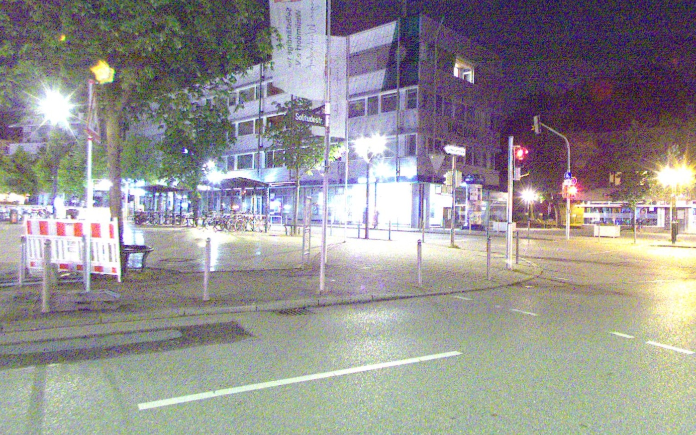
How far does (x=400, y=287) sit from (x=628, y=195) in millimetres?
41059

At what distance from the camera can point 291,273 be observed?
10.2 metres

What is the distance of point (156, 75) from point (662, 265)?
14.0m

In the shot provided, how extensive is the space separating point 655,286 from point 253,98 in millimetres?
47647

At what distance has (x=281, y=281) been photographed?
912 centimetres

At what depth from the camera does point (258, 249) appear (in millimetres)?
14592

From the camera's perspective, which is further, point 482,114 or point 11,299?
point 482,114

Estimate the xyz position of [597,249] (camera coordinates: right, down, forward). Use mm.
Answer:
(9926, 1216, 19294)

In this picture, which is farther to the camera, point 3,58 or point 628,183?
point 628,183

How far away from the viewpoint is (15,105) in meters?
9.14

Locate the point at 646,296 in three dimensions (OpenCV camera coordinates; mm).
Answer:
(5202, 1328, 8452)

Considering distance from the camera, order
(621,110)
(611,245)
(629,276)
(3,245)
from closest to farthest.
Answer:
(629,276) < (3,245) < (611,245) < (621,110)

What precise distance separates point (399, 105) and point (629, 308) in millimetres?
33229

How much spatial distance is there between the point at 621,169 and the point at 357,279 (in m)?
49.9

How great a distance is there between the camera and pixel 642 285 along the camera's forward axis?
10.2m

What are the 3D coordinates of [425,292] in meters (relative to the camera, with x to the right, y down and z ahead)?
(1.39, 1.29, 8.83)

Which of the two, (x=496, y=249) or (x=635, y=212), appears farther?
(x=635, y=212)

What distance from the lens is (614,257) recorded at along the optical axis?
16.1 m

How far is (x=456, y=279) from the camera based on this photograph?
1027 cm

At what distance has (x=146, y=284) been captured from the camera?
8.49 metres

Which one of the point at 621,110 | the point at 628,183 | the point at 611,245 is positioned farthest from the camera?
the point at 621,110

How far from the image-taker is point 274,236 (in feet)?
64.9

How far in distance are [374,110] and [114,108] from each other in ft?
106
